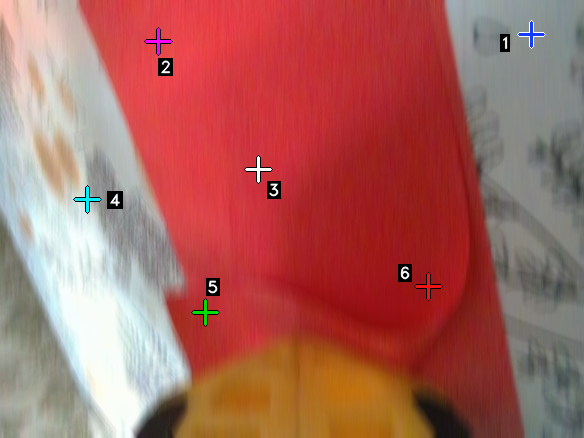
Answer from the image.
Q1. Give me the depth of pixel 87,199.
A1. 182 mm.

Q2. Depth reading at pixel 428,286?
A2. 60 mm.

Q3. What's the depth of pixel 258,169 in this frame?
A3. 81 mm.

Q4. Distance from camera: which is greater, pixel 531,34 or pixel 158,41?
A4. Pixel 158,41.

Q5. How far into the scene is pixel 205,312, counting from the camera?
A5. 118 mm.

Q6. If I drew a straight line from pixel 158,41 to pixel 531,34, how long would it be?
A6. 83 mm.

